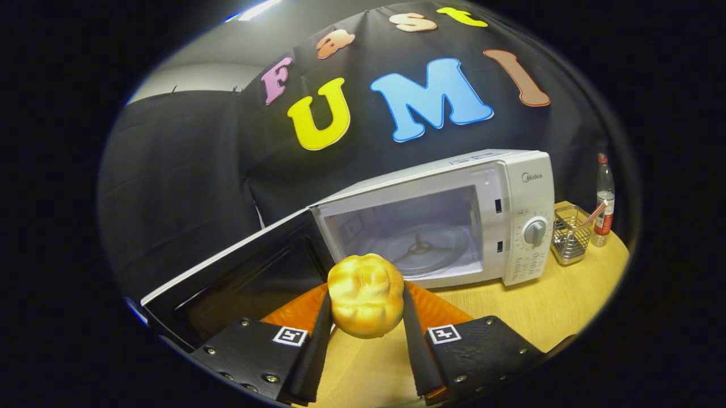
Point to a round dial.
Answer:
(534, 231)

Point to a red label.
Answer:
(604, 198)

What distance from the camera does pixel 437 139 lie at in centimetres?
49.1

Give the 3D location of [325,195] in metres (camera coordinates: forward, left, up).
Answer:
(0.737, 0.174, 0.073)

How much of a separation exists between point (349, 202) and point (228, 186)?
0.895 metres

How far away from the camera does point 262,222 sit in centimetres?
93.7

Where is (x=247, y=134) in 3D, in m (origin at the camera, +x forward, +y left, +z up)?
(0.818, 0.705, 0.511)

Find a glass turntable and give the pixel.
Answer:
(422, 250)

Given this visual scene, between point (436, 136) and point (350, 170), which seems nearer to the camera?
point (436, 136)

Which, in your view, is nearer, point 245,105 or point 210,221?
point 210,221

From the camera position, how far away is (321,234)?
0.305 m

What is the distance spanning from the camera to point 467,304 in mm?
235

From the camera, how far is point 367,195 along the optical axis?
0.823 feet

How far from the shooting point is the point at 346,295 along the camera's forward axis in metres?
0.111

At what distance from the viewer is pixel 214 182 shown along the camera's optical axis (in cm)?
70.5

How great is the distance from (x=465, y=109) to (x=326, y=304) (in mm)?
601

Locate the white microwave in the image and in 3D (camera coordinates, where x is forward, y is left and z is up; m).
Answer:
(522, 187), at (0.166, -0.186, 0.033)

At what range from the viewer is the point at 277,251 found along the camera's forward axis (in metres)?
0.196

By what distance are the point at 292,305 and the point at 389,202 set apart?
0.187 m

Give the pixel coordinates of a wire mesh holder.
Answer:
(570, 235)

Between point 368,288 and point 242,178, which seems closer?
point 368,288

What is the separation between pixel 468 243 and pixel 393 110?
50.0cm

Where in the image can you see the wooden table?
[566,306]
